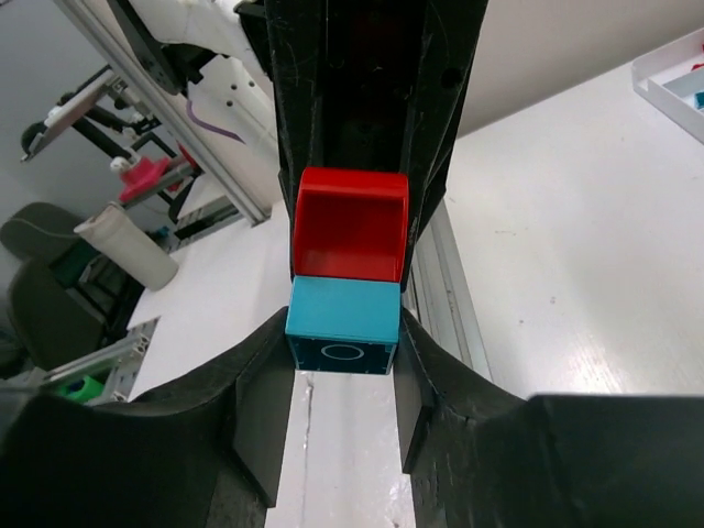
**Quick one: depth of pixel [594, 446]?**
The depth is 3.1 centimeters.

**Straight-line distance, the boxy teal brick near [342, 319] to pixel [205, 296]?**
That's roughly 73.8 centimeters.

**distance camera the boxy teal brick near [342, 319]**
I'd estimate 12.1 centimeters.

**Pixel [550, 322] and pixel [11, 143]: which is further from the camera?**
Pixel [11, 143], I'd say.

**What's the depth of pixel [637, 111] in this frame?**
Depth: 57.9 centimeters.

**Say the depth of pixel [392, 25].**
Roughly 16.6 centimeters from the viewpoint.

